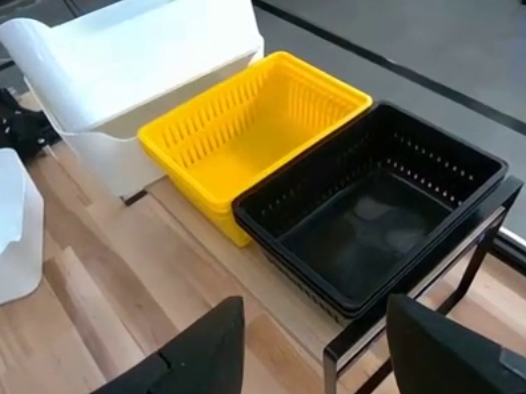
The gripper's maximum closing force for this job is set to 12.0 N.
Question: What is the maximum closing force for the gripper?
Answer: 12.0 N

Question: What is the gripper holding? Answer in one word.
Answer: Nothing

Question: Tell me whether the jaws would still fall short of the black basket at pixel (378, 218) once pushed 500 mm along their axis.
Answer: no

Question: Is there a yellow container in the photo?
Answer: Yes, there is.

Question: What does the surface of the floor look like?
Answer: It has a wood-plank pattern in light and darker brown tones.

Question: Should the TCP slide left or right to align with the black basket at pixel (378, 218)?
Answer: Should be right.

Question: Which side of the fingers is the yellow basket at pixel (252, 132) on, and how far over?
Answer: 39 mm left, roughly.

